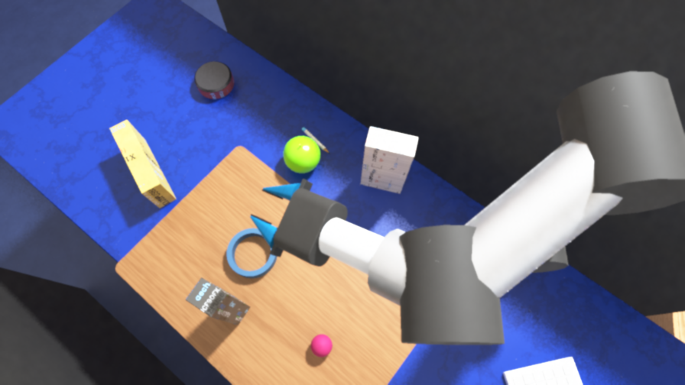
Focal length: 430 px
Query: Depth order question: does the box near (x=387, y=159) come after pixel (x=421, y=83) going away from the camera? Answer yes or no.
Result: No
Query: Depth order question: does the ball near (x=321, y=345) come after pixel (x=343, y=36) going away from the camera? Answer yes or no.
Result: No
Query: Depth order question: does pixel (x=435, y=155) come after pixel (x=365, y=179) going away from the camera? Answer yes or no.
Result: Yes
Query: Depth order question: does pixel (x=620, y=128) come after pixel (x=342, y=222) going away from the camera? Answer yes or no.
Result: No
Query: Estimate how far from the lens pixel (x=390, y=161) is.
Result: 781 millimeters
